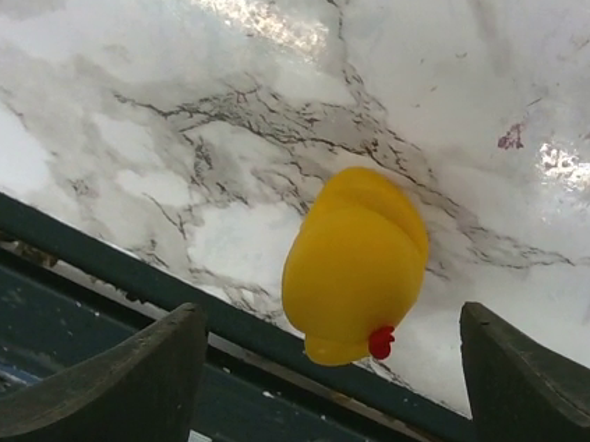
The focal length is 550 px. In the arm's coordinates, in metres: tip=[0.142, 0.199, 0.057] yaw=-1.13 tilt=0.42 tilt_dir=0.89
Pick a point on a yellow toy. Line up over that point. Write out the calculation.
Yellow toy: pixel (357, 255)
Where the gripper would land: (331, 316)
Error right in the picture ≈ 0.007 m
Error up in the picture ≈ 0.018 m
Picture right, in the arm's axes = (cos(yaw), sin(yaw)) = (cos(-1.13), sin(-1.13)) = (0.427, -0.904)
Picture up, in the arm's axes = (-sin(yaw), cos(yaw)) = (0.904, 0.427)
Move = error right × picture right + error up × picture up = 0.007 × (0.427, -0.904) + 0.018 × (0.904, 0.427) = (0.019, 0.001) m
New position = tip + move = (0.142, 0.199) + (0.019, 0.001) = (0.161, 0.200) m
Distance to move = √(0.019² + 0.001²) = 0.019 m
Lined up before the move (within 0.02 m)? 0.019 < 0.02, so yes
